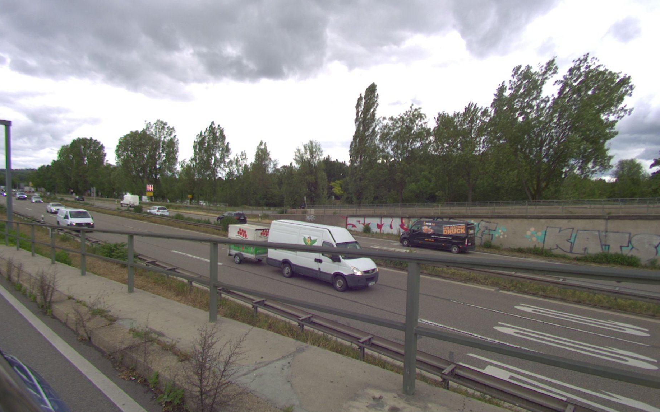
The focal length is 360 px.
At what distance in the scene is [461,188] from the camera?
5238cm

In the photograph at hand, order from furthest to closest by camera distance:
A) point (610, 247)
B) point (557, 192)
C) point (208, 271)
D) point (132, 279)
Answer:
1. point (557, 192)
2. point (610, 247)
3. point (208, 271)
4. point (132, 279)

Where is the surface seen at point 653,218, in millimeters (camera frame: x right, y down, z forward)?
(22137, 829, 25166)

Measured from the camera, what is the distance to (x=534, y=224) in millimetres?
29757

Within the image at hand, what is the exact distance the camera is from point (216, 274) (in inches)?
696

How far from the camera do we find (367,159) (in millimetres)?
51127

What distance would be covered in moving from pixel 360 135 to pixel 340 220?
18376 millimetres

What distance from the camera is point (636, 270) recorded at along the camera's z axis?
949 inches

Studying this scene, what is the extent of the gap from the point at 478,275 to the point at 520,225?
14.5 meters

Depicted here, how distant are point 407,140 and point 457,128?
24.1ft

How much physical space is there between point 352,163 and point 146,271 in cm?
4415

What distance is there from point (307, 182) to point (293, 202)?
548cm

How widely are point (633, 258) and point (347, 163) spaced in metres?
38.7

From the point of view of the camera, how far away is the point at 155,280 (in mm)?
14804

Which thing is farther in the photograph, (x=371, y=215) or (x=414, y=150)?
(x=371, y=215)

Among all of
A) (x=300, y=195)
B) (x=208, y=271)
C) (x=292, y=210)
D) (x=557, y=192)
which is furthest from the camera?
(x=300, y=195)

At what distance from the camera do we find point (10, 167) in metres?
23.6

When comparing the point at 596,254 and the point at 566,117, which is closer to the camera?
the point at 596,254

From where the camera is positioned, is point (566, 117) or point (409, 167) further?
point (566, 117)

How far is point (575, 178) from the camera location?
36671 millimetres

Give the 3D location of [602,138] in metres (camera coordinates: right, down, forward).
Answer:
(26.69, -6.45, 35.87)

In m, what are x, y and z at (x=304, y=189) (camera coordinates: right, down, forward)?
(-4.76, -2.98, 66.28)

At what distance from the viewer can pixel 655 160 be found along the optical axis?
110 feet
